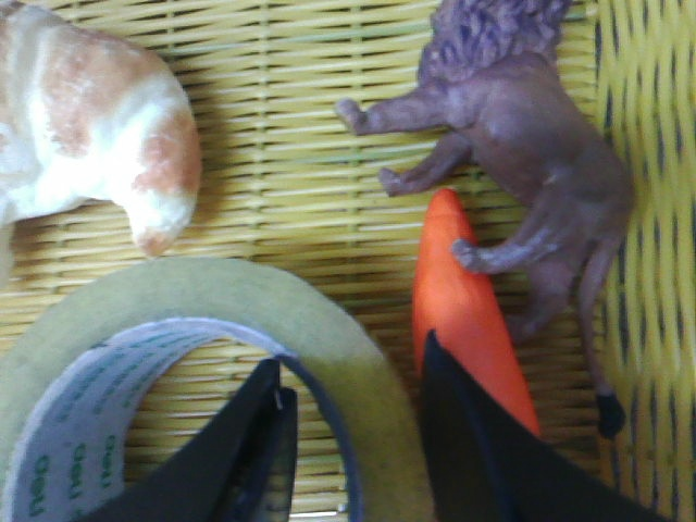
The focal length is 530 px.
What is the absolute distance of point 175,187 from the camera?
0.522 ft

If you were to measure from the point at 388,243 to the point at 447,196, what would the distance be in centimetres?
2.8

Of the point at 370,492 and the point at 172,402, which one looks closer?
the point at 370,492

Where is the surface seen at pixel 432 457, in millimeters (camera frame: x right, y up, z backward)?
(14, -34, -87)

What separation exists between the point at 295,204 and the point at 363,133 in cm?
4.4

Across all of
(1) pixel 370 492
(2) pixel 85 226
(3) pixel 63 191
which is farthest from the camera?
(2) pixel 85 226

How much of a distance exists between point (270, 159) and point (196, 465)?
0.124 metres

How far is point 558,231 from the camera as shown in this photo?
0.143 m

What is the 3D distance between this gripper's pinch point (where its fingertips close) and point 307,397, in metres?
0.056

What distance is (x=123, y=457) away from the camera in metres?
0.169

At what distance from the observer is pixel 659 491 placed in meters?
0.139

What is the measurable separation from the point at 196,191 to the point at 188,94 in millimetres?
42

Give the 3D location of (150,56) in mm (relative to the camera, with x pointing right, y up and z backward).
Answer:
(-58, 58, -162)

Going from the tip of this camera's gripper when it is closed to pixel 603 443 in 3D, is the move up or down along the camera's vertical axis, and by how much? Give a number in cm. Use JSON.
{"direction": "down", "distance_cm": 2.4}

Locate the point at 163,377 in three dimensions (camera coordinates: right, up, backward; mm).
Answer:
(-59, -42, -175)

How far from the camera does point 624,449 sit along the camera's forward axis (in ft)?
0.490

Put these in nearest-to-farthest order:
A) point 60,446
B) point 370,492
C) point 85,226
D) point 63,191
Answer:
point 370,492
point 60,446
point 63,191
point 85,226

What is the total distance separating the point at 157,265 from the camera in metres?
0.129

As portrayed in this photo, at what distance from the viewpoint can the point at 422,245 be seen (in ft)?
0.516

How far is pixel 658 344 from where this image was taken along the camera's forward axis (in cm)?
14.4

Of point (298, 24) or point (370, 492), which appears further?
point (298, 24)

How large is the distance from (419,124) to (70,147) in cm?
9.9

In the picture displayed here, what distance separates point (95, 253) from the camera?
0.186 metres

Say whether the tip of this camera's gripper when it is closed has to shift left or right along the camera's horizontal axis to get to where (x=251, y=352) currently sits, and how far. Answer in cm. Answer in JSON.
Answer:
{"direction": "left", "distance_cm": 3.3}

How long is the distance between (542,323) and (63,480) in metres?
0.134

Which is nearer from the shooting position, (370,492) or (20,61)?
(370,492)

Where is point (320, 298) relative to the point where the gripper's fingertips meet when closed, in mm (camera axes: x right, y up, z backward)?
(-9, 20, -6)
